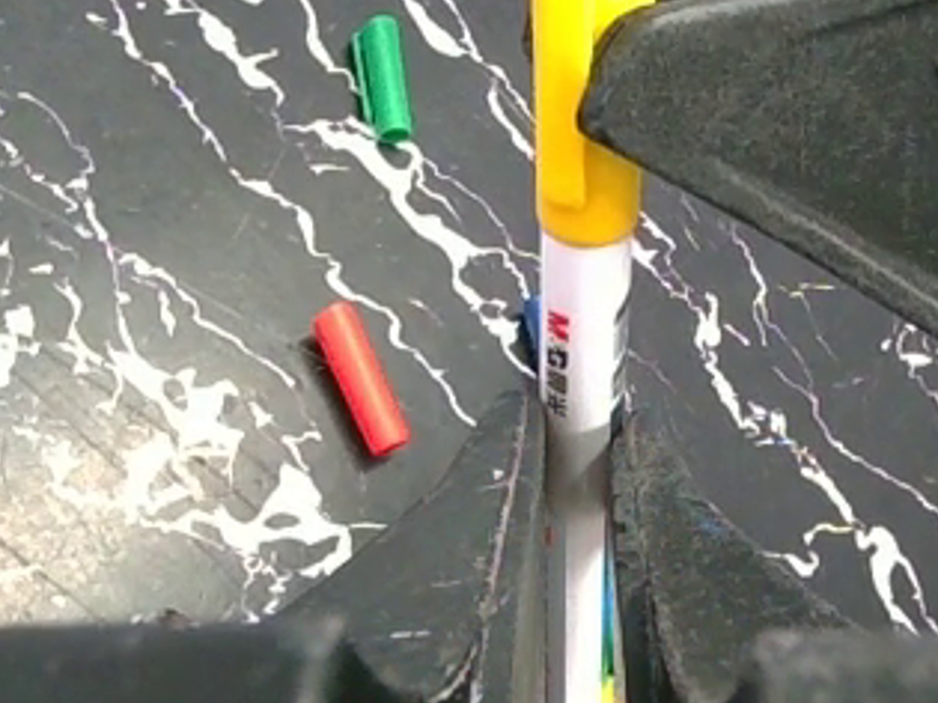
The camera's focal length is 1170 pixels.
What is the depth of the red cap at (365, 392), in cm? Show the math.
Real size ≈ 4.2 cm
Edge pixels: (329, 309), (392, 451)
Size in the image = sqrt((392 - 329)^2 + (451 - 309)^2) = 155 px
Depth = focal length * real size / size in the image = 1170 * 4.2 / 155 = 31.7 cm
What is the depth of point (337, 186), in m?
0.352
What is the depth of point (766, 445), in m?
0.399
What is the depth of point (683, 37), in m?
0.106
